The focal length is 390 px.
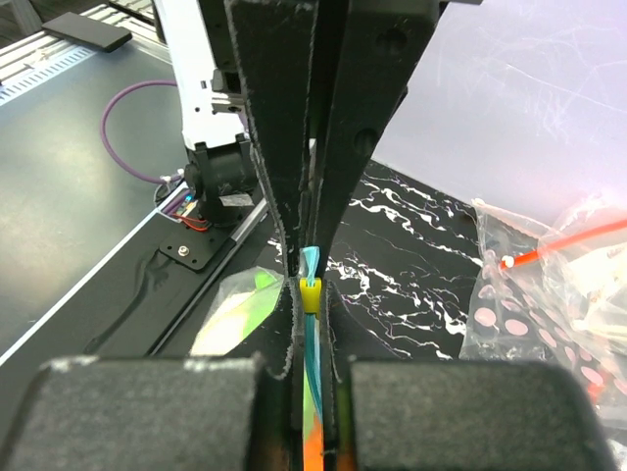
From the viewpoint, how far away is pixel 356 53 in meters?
0.096

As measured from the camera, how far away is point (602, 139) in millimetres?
546

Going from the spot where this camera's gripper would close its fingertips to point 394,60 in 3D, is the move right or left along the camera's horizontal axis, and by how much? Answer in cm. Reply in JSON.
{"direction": "right", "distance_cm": 2.1}

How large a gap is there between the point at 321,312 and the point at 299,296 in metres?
0.015

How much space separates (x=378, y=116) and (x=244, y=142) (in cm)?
35.8

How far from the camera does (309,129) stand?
11.9 cm

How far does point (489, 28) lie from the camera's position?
20.30 inches

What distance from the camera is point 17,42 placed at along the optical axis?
2.357 feet

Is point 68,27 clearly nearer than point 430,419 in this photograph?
No

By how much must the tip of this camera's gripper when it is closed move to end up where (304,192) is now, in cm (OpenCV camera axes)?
(-0.3, -3.6, -1.5)

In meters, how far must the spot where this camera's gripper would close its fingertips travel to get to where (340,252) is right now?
0.421

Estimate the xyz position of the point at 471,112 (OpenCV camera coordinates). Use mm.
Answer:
(245, -202, 605)

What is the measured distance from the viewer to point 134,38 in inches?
30.63

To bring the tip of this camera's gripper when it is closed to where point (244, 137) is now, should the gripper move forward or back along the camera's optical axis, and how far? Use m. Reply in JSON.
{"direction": "forward", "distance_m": 0.297}

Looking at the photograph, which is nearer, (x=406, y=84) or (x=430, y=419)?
(x=430, y=419)

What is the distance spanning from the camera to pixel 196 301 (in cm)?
49.3

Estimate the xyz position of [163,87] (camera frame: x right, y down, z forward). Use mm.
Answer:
(-288, -283, 711)

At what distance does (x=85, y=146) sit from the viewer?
603 millimetres

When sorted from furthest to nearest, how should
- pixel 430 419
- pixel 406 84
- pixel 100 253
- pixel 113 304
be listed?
pixel 100 253, pixel 113 304, pixel 406 84, pixel 430 419

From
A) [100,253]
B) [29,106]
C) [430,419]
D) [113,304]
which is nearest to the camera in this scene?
[430,419]

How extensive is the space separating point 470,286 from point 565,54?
335 mm

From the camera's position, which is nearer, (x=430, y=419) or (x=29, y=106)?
(x=430, y=419)

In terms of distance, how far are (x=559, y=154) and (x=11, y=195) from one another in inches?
31.86

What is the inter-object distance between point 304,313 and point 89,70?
789 millimetres

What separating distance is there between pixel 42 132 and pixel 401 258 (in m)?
0.600

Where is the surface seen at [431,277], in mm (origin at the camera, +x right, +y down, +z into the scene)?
(170, 56, 571)

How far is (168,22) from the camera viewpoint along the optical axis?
0.371 meters
